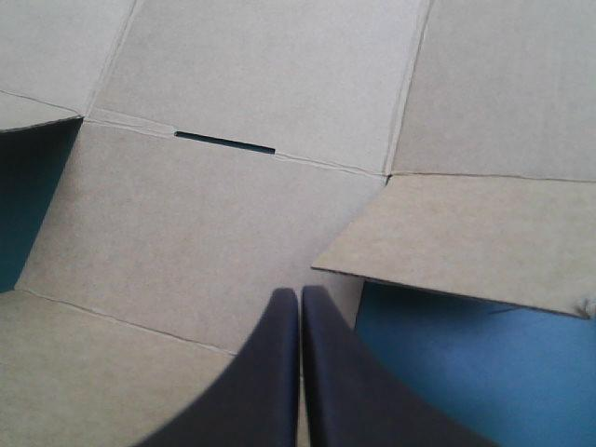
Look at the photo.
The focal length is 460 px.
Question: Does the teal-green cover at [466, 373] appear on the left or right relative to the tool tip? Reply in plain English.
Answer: right

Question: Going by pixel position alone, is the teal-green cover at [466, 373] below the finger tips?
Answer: Yes.

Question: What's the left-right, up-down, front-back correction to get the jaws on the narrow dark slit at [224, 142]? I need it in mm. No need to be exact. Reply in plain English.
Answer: Should be 36 mm to the left, 16 mm up and 134 mm forward.

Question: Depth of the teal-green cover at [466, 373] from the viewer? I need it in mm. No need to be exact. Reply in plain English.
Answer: Roughly 187 mm from the viewpoint.

